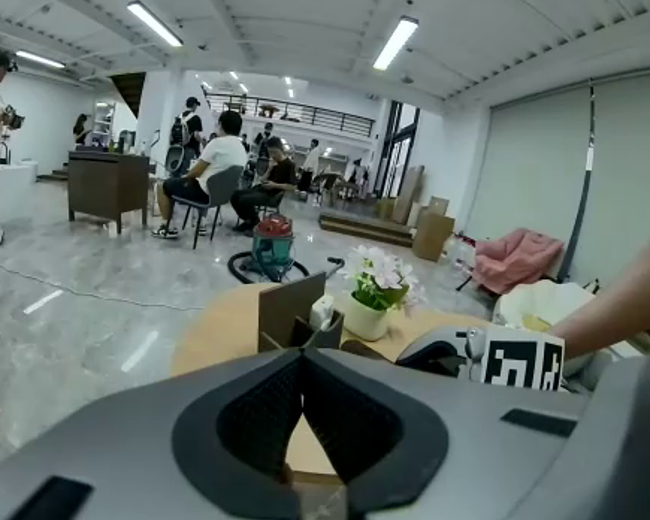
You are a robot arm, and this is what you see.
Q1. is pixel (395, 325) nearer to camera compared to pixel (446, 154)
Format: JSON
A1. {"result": true}

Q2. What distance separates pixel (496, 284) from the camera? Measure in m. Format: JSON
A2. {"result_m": 1.89}

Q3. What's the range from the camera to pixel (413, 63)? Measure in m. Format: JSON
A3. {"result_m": 2.57}

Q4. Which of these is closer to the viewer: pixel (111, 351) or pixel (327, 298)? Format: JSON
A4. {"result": "pixel (327, 298)"}

